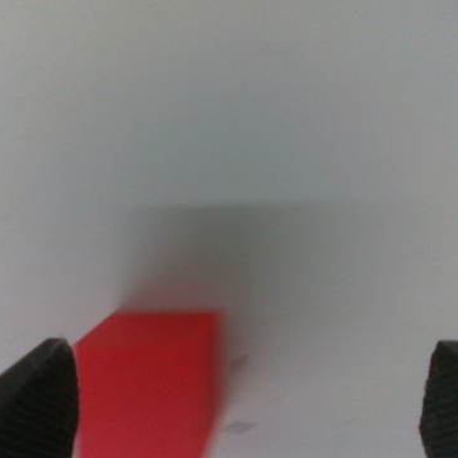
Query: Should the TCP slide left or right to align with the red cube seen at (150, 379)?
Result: Left
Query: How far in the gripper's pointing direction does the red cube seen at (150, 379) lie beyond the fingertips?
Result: 6.3cm
